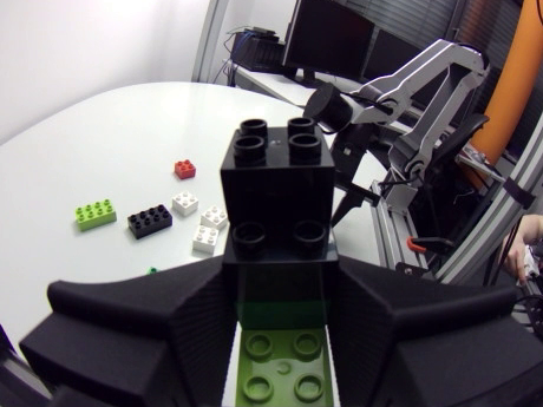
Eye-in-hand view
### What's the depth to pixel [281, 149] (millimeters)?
about 87 millimeters

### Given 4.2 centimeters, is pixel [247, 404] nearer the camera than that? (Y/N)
N

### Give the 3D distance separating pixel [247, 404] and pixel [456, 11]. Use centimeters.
about 305.3 centimeters

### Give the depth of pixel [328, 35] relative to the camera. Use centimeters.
about 127.1 centimeters

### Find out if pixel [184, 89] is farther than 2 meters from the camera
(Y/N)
N

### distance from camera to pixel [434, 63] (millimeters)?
about 386 millimeters

